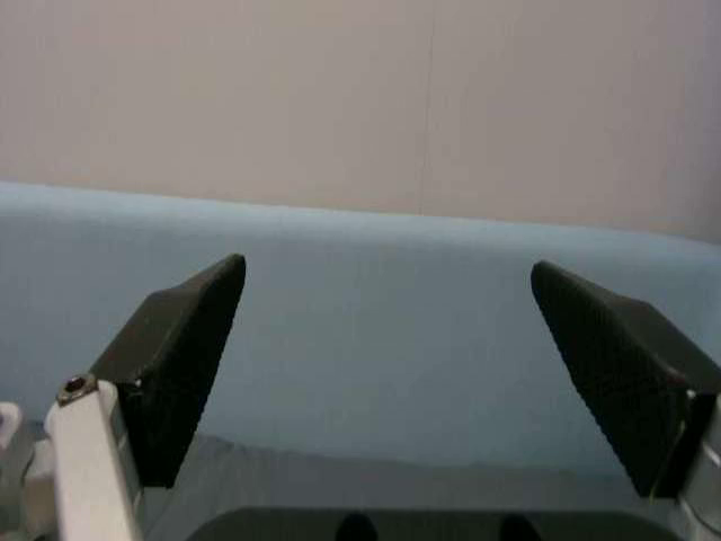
Is the distance from the camera to the spot at <287, 337> smaller than the distance from the camera to the spot at <74, 185>? (yes/no) Answer: Yes.
what is distance of the spot at <357, 148> to the camera Answer: Approximately 45.5cm.
Tell me the distance from the camera to the spot at <302, 440>. Answer: Approximately 42.9cm.
distance camera the spot at <383, 388> Answer: Approximately 41.4cm.
depth of the spot at <596, 153> Answer: Approximately 44.3cm.
